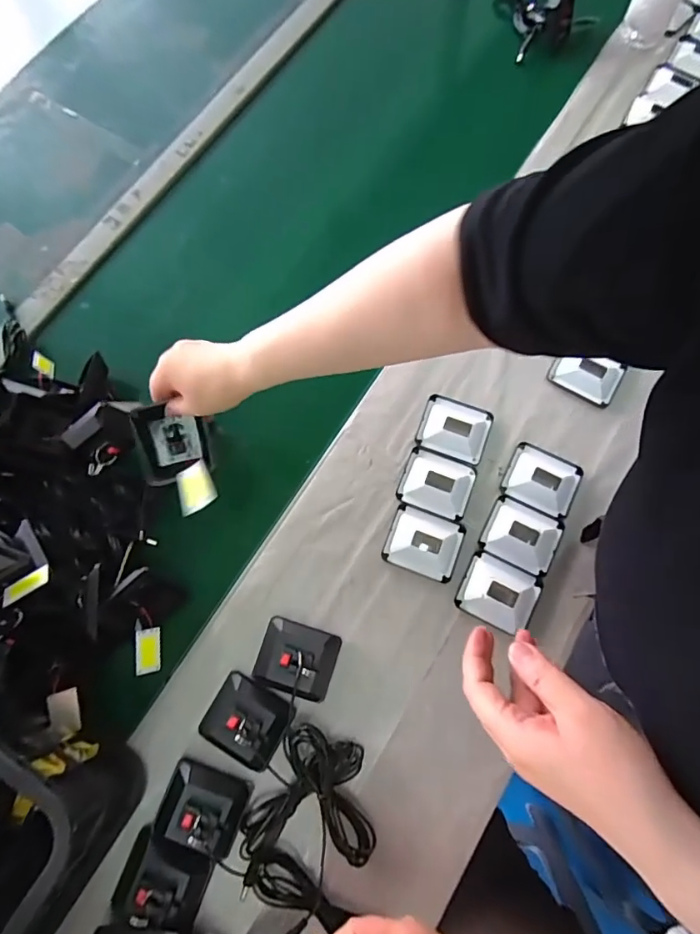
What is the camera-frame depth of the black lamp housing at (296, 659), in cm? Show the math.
Edges: (260, 646), (333, 671)
Real span parallel to the image plane ≈ 7.7 cm
Span in pixels = √((333 - 260)² + (671 - 646)²) = 77 px
Focal length ≈ 490 px
Depth = focal length · real span / span in pixels = 490 · 7.7 / 77 = 49.0 cm
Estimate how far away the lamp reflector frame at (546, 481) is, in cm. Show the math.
Edges: (508, 466), (574, 496)
Real span parallel to the image plane ≈ 8.1 cm
Span in pixels = √((574 - 508)² + (496 - 466)²) = 72 px
Depth = focal length · real span / span in pixels = 490 · 8.1 / 72 = 55.1 cm
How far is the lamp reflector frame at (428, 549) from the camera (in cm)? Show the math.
Edges: (389, 530), (458, 556)
Real span parallel to the image plane ≈ 8.0 cm
Span in pixels = √((458 - 389)² + (556 - 530)²) = 74 px
Depth = focal length · real span / span in pixels = 490 · 8.0 / 74 = 53.0 cm
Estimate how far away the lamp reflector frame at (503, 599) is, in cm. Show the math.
Edges: (464, 577), (533, 611)
Real span parallel to the image plane ≈ 8.1 cm
Span in pixels = √((533 - 464)² + (611 - 577)²) = 77 px
Depth = focal length · real span / span in pixels = 490 · 8.1 / 77 = 51.5 cm
